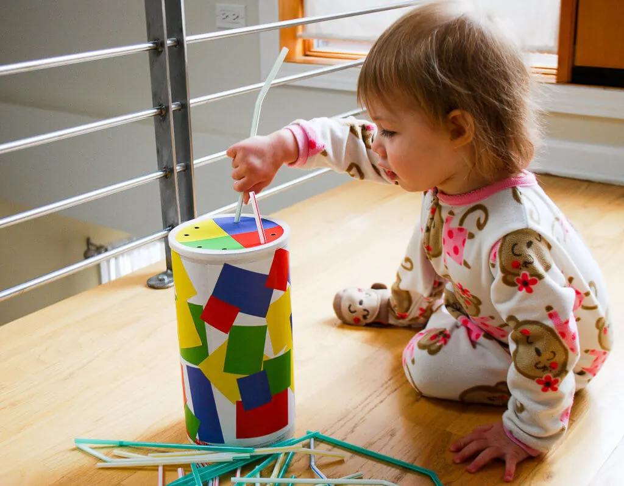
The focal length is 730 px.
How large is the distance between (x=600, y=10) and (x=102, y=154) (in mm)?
2101

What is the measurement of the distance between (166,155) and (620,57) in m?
1.36

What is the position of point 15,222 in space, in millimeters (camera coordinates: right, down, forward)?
(-517, -36, 1271)

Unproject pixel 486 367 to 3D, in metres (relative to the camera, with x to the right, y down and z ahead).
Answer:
(0.25, 0.18, 1.03)

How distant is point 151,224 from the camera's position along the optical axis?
3166mm

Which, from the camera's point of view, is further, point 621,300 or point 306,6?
point 306,6

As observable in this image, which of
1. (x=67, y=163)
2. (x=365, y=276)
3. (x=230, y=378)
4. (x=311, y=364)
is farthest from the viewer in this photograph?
(x=67, y=163)

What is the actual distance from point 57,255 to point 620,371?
10.6 ft

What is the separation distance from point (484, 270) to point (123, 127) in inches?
96.4

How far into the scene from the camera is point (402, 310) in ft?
4.07

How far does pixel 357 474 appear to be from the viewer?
0.89m

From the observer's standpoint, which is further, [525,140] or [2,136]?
[2,136]

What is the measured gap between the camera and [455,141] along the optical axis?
902 millimetres

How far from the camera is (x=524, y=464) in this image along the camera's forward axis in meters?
0.93

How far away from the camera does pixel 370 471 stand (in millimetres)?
910

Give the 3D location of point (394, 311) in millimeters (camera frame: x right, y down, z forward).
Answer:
(144, 120, 1266)

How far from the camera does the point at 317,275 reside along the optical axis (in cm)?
150

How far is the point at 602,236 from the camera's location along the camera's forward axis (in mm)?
1682

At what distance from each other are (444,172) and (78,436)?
61cm

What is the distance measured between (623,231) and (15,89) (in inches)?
112

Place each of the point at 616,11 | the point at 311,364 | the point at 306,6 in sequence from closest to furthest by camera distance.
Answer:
the point at 311,364
the point at 616,11
the point at 306,6

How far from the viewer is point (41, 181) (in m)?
3.55
